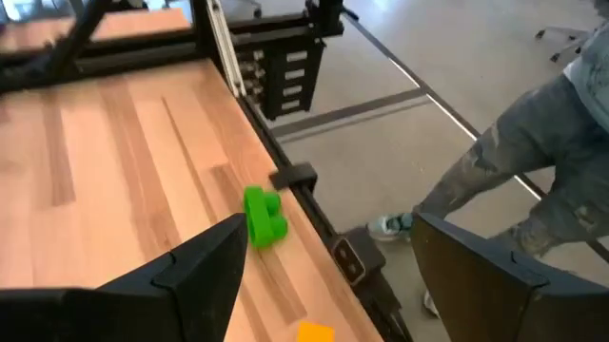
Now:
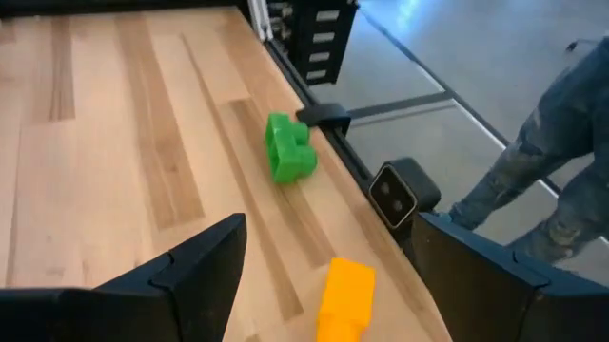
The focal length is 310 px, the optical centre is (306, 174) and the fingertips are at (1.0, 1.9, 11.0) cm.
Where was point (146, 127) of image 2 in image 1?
[139, 204]
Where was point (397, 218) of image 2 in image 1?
[353, 278]
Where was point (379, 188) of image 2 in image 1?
[338, 251]
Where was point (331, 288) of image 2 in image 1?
out of view
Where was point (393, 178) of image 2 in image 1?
[348, 248]
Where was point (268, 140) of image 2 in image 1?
[246, 211]
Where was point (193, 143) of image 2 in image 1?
[181, 216]
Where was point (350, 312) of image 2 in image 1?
out of view
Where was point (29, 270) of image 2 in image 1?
out of view
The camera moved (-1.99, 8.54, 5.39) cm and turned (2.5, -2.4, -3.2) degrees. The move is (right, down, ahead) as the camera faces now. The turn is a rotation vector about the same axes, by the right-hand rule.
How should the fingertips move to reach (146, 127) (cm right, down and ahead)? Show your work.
Match in image 1: (139, 204)
Lens distortion: small
Without the rotation = (139, 204) rotated by (-2.5, 2.4, 3.2) degrees = (153, 208)
Shift in y = 208 - 127 = 81 px
Pixels from centre = 208 - 174 = 34 px
Depth = (focal length × move down - pixels from centre × move ahead) / shift = (310 × 8.54 - 34 × 5.39) / 81 = (2647.4 - 183.26) / 81 = 2464.14 / 81 = 30.4 cm
Right of the camera ≈ -15.8 cm
Down from the camera ≈ -4.6 cm
Offset = (right, down, depth) - fingertips = (-15.8, -4.6, 30.4) - (1.0, 1.9, 11.0) = (-16.8, -6.5, 19.4) cm
Between the fingers? no
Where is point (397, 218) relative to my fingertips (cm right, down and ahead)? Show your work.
Match in image 1: (353, 278)
Lens distortion: small
Without the rotation = (353, 278) rotated by (-2.5, 2.4, 3.2) degrees = (361, 297)
Shift in y = 297 - 218 = 79 px
Pixels from centre = 297 - 174 = 123 px
Depth = (focal length × move down - pixels from centre × move ahead) / shift = (310 × 8.54 - 123 × 5.39) / 79 = (2647.4 - 662.97) / 79 = 1984.43 / 79 = 25.1 cm
Right of the camera = (x - centre x) × depth / focal length = (397 - 306) × 25.1 / 310 = 7.4 cm
Down from the camera = (y - centre y) × depth / focal length = (218 - 174) × 25.1 / 310 = 3.6 cm
Offset = (right, down, depth) - fingertips = (7.4, 3.6, 25.1) - (1.0, 1.9, 11.0) = (6.4, 1.7, 14.1) cm
Between the fingers? no
